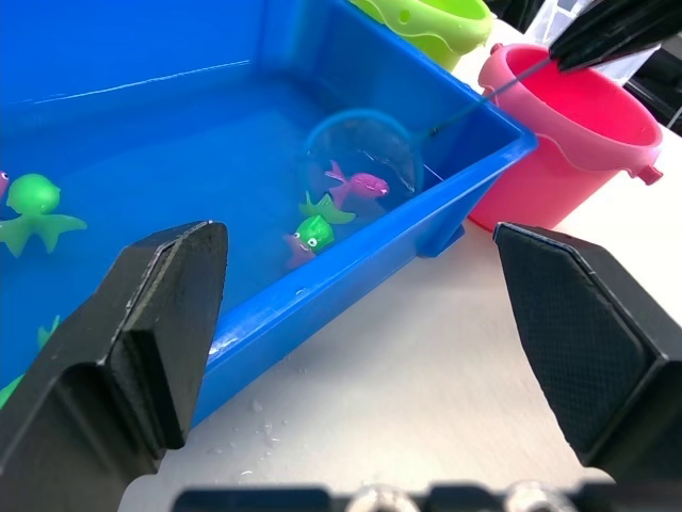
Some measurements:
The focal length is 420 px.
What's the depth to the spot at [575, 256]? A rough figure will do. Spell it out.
Three inches
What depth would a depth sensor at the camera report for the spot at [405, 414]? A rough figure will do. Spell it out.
Eight inches
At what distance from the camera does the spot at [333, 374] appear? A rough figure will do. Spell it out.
Eight inches
